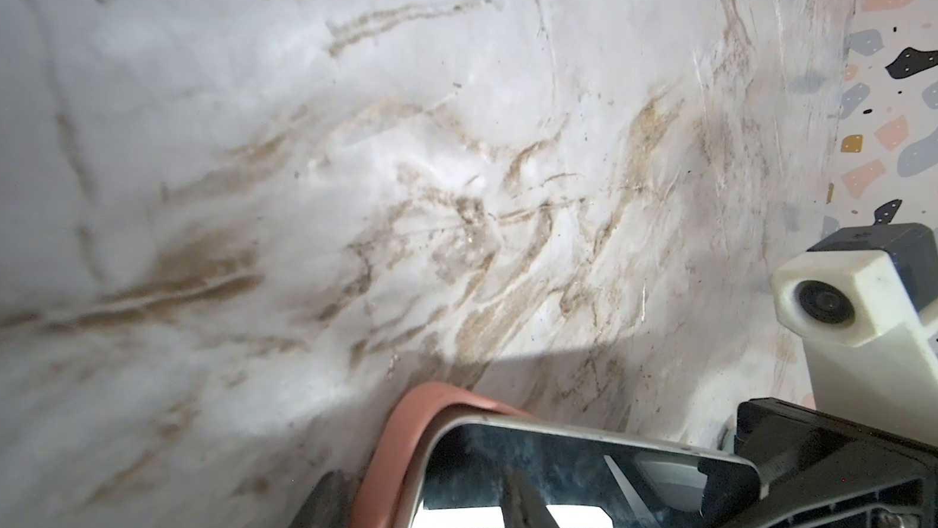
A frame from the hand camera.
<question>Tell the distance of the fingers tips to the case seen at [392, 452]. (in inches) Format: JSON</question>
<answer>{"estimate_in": 0.5}</answer>
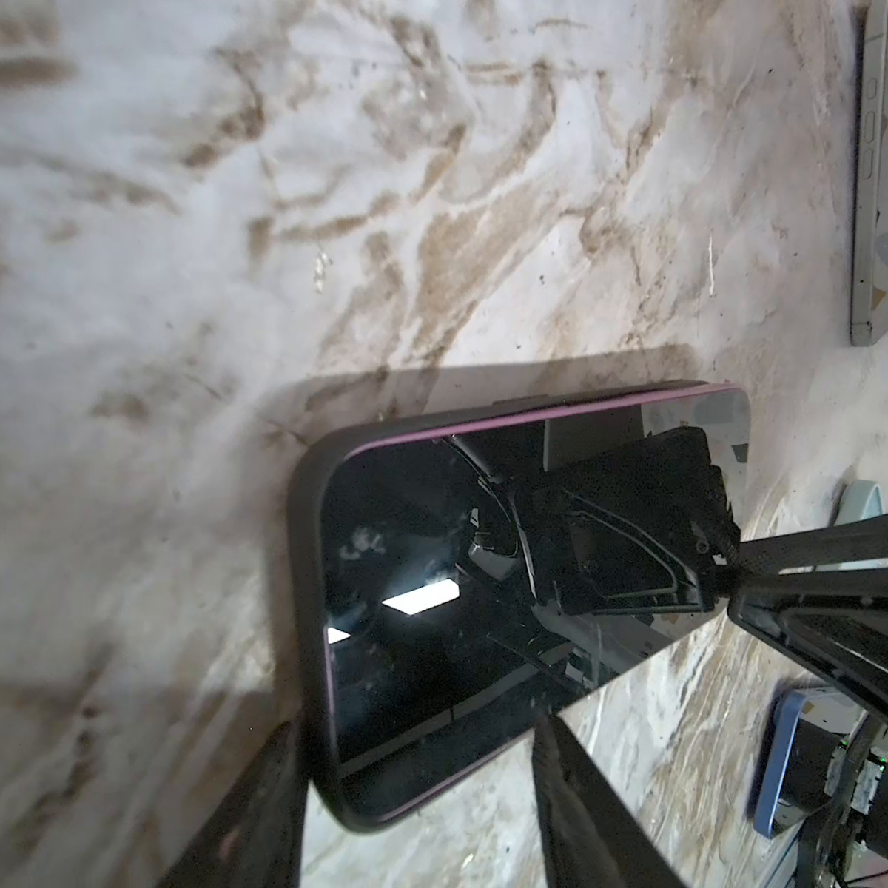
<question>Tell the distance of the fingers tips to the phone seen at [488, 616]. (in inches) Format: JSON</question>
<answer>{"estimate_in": 1.2}</answer>
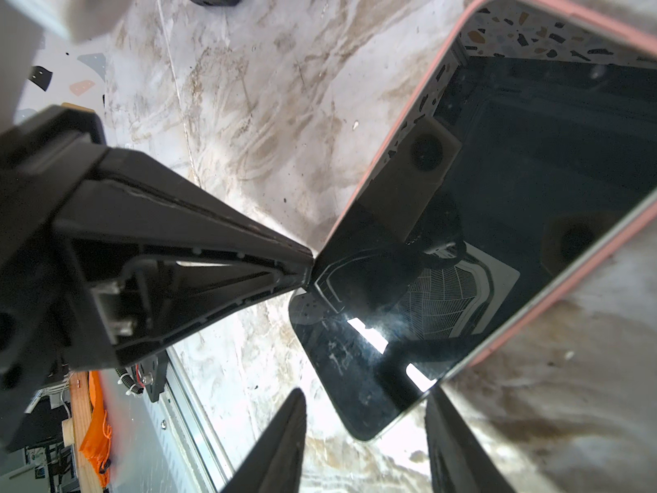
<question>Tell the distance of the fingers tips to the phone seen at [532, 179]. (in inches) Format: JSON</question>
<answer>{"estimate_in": 3.4}</answer>
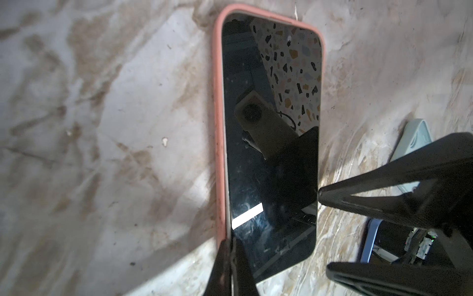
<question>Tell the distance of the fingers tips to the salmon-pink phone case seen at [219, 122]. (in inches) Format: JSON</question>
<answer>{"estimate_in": 2.7}</answer>
